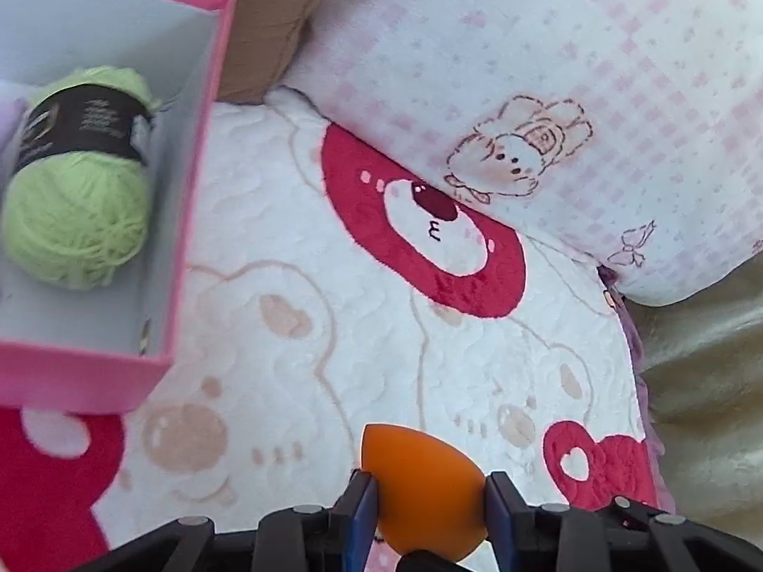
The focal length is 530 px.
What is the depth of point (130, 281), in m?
0.245
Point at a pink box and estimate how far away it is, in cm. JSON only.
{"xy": [63, 23], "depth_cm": 19.0}
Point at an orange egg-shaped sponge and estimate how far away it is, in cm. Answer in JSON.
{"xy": [431, 491], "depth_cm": 15.5}
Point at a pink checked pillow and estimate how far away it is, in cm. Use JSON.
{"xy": [624, 96], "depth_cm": 37.6}
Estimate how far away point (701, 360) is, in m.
0.826
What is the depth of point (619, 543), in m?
0.096
